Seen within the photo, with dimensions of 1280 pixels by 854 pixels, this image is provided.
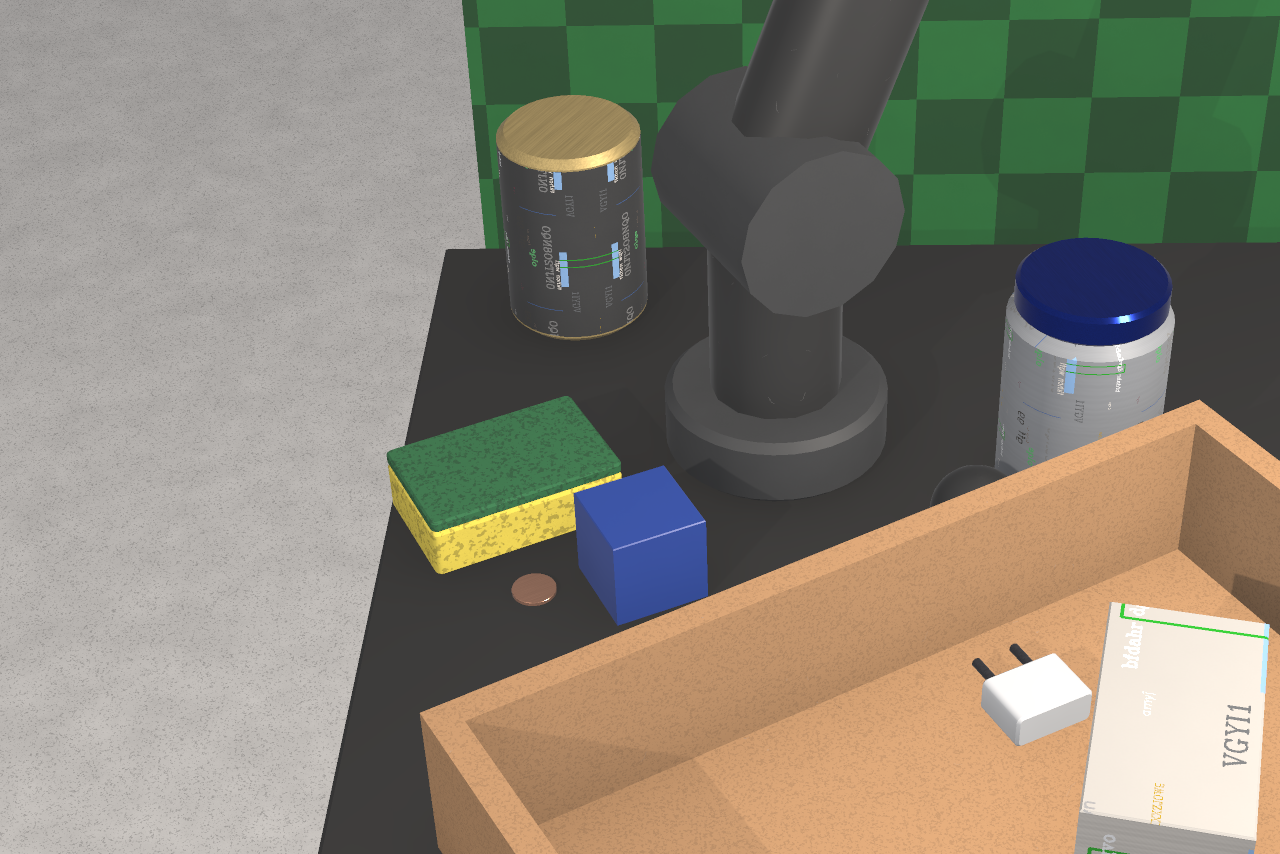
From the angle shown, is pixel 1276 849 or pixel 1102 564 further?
pixel 1102 564

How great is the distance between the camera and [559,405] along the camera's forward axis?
1.071 m

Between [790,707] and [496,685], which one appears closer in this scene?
[496,685]

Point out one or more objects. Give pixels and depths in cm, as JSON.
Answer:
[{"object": "charger", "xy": [1033, 697], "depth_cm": 91.8}, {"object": "box", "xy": [1175, 735], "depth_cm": 81.3}]

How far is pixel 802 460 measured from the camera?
3.408 ft

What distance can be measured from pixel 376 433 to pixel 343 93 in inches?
32.84

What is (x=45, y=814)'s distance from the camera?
2119 mm

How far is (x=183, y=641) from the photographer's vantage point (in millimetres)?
2307

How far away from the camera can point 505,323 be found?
118.6 centimetres

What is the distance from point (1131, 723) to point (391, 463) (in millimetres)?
384

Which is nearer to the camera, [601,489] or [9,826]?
[601,489]

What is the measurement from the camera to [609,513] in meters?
0.984

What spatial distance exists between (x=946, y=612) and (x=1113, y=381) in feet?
0.413

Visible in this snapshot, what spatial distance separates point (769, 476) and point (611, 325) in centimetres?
16.3

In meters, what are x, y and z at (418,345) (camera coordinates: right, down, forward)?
(-0.272, -0.100, 2.719)

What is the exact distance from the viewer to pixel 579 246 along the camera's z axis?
1.131 meters

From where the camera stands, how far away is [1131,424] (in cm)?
98.8

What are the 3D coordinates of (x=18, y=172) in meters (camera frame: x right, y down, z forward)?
(-0.867, -0.355, 3.093)
